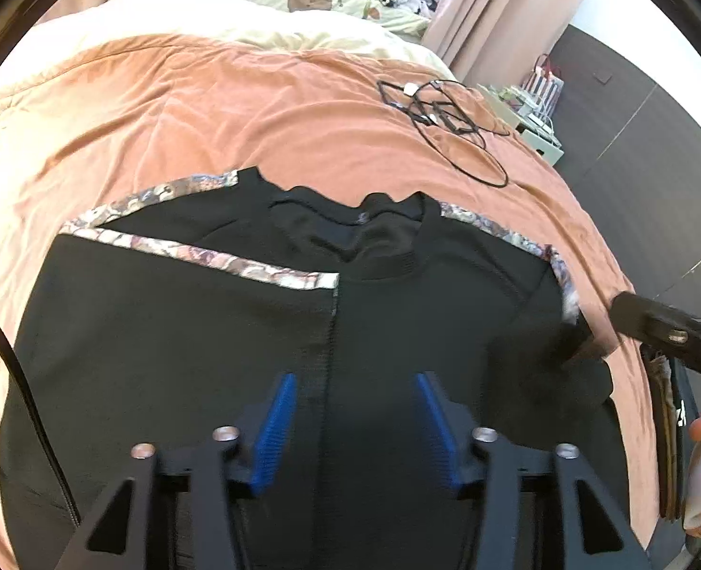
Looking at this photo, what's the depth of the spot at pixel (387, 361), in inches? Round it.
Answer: 7 inches
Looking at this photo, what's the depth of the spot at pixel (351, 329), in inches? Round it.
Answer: 7 inches
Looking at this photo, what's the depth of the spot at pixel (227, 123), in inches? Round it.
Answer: 11 inches
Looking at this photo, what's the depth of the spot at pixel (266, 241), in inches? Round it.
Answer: 8 inches
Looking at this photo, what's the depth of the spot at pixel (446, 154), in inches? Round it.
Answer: 15 inches
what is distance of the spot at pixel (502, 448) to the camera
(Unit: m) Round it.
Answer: 0.06 meters
